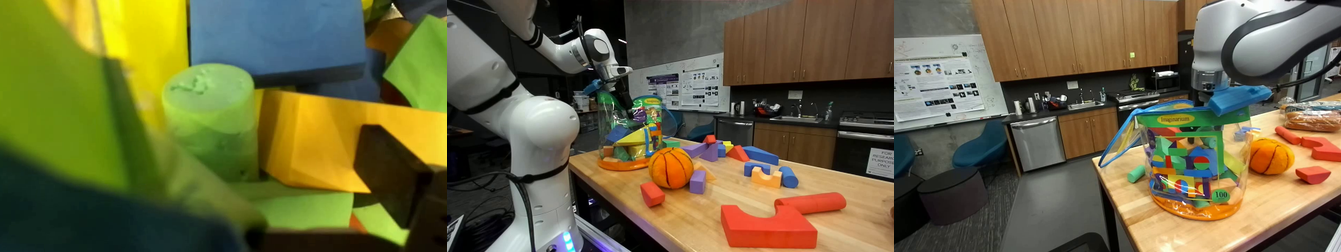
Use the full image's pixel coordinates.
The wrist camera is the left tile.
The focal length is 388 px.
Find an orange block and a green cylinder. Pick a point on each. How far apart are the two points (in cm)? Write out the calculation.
Orange block: at (318, 138), depth ≈ 16.1 cm
Green cylinder: at (213, 122), depth ≈ 15.4 cm
Offset across the image ≈ 4.5 cm
Depth offset = 16.1 − 15.4 = 0.7 cm
Distance = √(offset across the image² + depth offset²) = √(4.5² + 0.7²) = 4.6 cm
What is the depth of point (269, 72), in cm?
17.9
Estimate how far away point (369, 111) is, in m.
0.163
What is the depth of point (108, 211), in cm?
10.5
